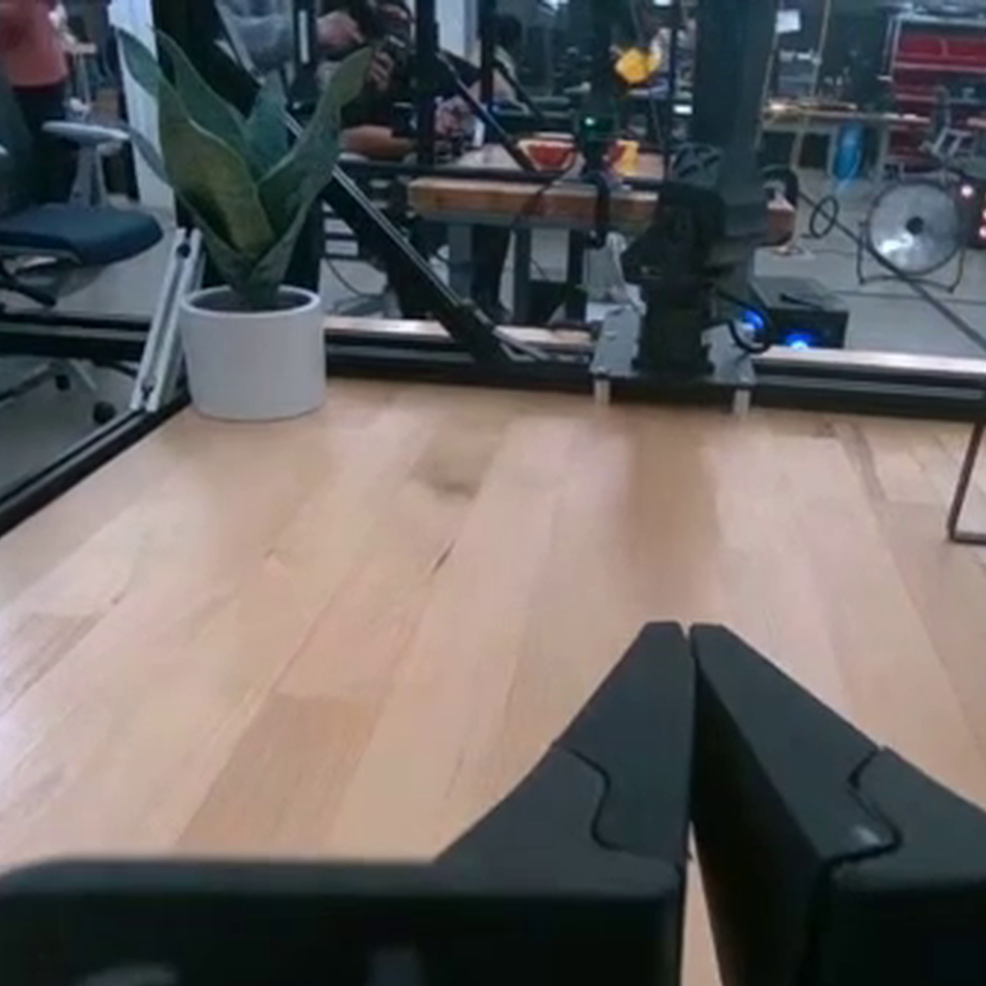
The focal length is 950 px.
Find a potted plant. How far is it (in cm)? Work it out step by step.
Location: (250, 177)
Edge pixels: (225, 418), (242, 116)
Size in pixels = sqrt((242 - 225)^2 + (418 - 116)^2) = 302 px
Physical size ≈ 20.0 cm
Depth = focal length * physical size / size in pixels = 950 * 20.0 / 302 = 62.9 cm
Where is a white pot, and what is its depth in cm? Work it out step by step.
Location: (256, 350)
Edge pixels: (186, 355), (324, 355)
Size in pixels = 324 - 186 = 138 px
Physical size ≈ 9.3 cm
Depth = focal length * physical size / size in pixels = 950 * 9.3 / 138 = 64.0 cm
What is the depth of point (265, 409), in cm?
67.3
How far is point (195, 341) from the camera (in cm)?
65.1
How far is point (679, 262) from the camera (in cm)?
70.9
